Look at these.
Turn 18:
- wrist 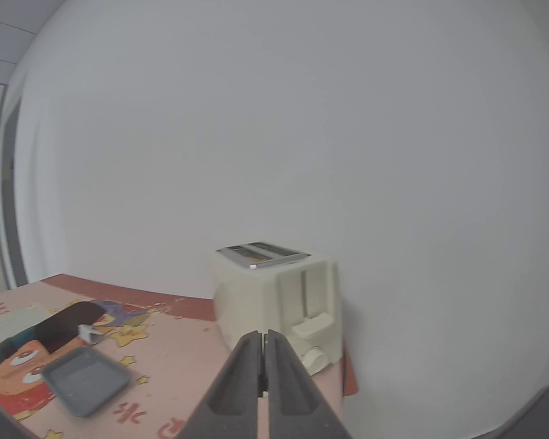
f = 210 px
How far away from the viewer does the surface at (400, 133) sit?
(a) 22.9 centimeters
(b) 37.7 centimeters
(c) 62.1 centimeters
b
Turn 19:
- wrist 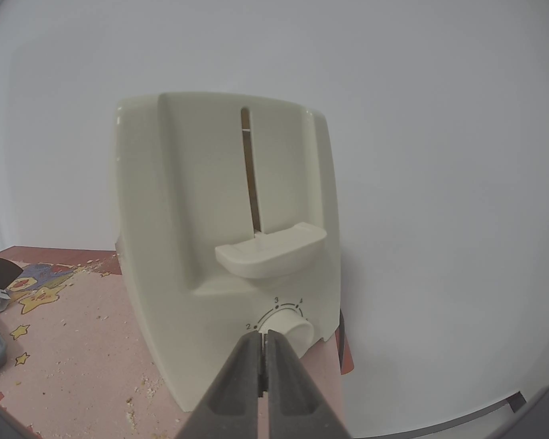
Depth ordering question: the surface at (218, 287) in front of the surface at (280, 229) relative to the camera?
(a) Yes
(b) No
a
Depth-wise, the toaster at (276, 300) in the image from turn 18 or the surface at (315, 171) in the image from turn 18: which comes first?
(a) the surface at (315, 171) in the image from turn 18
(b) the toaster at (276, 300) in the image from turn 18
b
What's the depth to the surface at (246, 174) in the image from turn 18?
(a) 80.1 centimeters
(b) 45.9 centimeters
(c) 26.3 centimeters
b
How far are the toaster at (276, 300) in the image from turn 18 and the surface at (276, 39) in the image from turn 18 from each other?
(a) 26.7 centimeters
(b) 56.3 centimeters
b
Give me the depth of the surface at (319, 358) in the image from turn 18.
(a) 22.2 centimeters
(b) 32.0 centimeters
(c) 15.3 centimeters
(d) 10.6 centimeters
a
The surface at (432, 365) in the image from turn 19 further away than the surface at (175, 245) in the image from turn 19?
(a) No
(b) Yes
b
